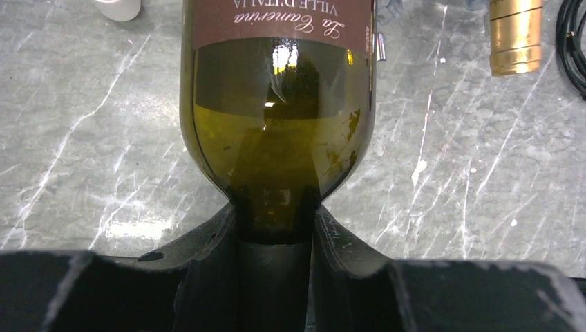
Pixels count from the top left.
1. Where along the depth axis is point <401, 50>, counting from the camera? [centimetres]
33.3 centimeters from the camera.
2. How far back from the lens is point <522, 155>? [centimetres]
It's roughly 39.7 centimeters from the lens.
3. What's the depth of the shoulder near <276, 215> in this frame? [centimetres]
Roughly 10.9 centimeters from the viewpoint.
